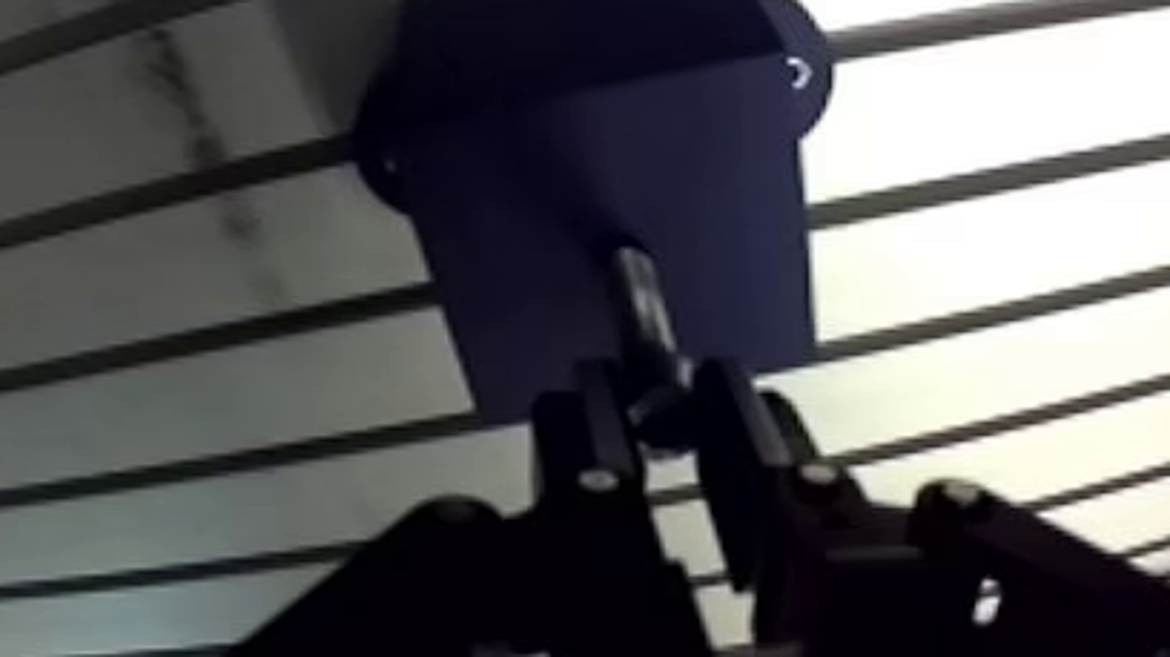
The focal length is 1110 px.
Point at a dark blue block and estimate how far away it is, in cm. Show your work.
Pixel: (529, 93)
Edges: (400, 214), (805, 136)
Size in pixels = √((805 − 400)² + (214 − 136)²) = 412 px
Real size ≈ 7.7 cm
Distance = focal length × real size / size in pixels = 1110 × 7.7 / 412 = 20.7 cm
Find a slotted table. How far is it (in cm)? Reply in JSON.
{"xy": [1036, 61], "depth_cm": 25.8}
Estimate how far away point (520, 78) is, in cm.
20.0
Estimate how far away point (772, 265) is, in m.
0.212
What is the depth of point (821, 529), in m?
0.124
